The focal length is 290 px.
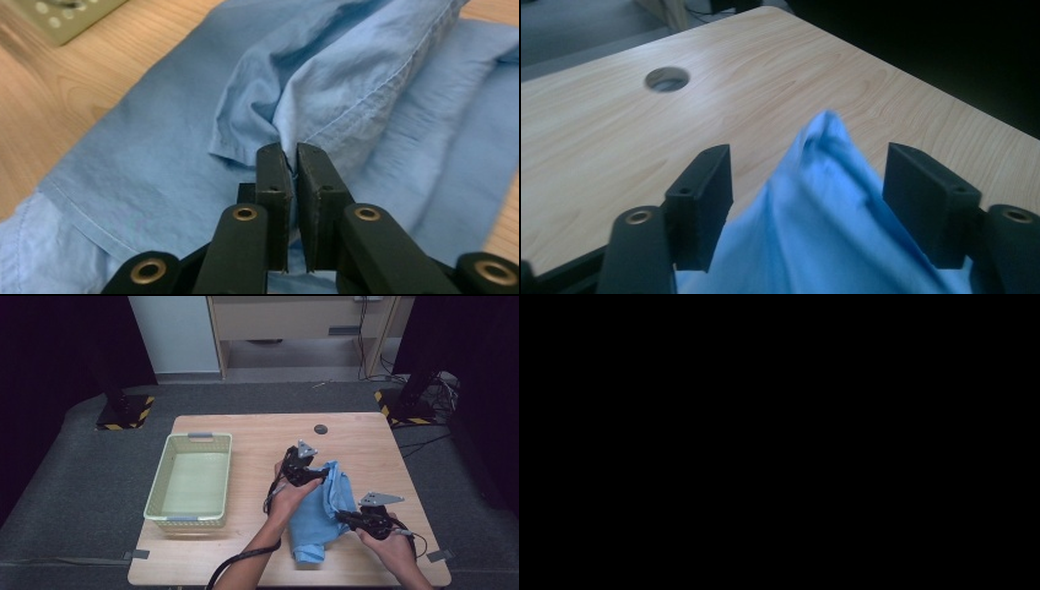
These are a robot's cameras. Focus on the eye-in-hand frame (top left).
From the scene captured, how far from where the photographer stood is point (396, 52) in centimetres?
13.7

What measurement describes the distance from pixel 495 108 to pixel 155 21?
11.31 inches

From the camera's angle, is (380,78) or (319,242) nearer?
(319,242)

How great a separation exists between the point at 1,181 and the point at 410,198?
0.899ft

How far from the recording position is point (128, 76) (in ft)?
0.82

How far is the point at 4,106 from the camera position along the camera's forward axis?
10.41 inches

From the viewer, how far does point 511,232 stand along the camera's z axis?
0.13 metres

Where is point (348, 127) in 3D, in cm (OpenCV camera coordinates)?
(4.0, -0.9, 13.1)

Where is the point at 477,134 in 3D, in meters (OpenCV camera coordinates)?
(0.119, -0.007, 0.157)

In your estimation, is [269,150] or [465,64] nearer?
[269,150]

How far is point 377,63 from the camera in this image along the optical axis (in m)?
0.14

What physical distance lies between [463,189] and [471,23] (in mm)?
125

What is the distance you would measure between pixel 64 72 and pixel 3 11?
0.21 meters

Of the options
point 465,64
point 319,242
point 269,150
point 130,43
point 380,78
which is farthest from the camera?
point 130,43

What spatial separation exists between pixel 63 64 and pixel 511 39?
1.184 feet

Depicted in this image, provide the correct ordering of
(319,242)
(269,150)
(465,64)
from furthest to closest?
(465,64)
(269,150)
(319,242)

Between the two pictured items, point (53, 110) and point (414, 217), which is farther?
point (53, 110)

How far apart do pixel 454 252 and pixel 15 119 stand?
33.0 cm

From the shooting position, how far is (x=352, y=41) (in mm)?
142

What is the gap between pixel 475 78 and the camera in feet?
0.56

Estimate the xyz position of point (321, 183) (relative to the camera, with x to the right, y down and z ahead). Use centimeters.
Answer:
(1.7, 1.0, 7.9)

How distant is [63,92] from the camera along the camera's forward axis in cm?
25.7

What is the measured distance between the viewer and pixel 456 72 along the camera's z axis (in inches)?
6.86
